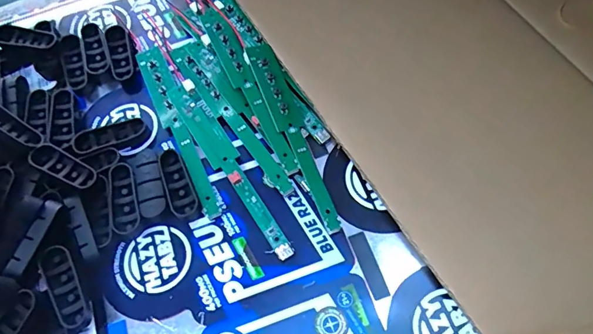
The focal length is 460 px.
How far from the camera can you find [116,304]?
0.265 meters

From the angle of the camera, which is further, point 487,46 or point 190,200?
point 487,46

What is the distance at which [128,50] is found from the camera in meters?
0.333

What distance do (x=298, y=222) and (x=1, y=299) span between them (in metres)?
0.165

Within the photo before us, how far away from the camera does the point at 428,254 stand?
9.92 inches

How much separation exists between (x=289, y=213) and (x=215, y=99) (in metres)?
0.095

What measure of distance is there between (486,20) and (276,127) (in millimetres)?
176

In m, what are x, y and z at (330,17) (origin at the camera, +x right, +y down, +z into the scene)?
(0.025, -0.108, 0.335)

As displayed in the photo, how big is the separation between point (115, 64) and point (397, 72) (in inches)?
7.82

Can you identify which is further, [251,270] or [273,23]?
[273,23]

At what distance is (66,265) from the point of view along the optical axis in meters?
0.261

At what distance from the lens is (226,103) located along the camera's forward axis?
314 mm

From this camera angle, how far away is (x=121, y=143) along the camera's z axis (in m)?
0.304

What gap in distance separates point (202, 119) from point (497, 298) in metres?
0.207

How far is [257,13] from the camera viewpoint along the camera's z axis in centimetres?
33.9

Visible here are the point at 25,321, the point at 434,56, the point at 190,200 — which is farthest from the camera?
the point at 434,56

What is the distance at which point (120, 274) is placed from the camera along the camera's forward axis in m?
0.271

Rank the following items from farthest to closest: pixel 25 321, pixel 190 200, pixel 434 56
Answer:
pixel 434 56
pixel 190 200
pixel 25 321

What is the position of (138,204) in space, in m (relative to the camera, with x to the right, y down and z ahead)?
(-0.097, 0.023, 0.283)

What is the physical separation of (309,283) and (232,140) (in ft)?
0.348

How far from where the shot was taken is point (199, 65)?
0.325 m

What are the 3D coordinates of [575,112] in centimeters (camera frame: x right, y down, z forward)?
(18.1, -3.6, 30.0)
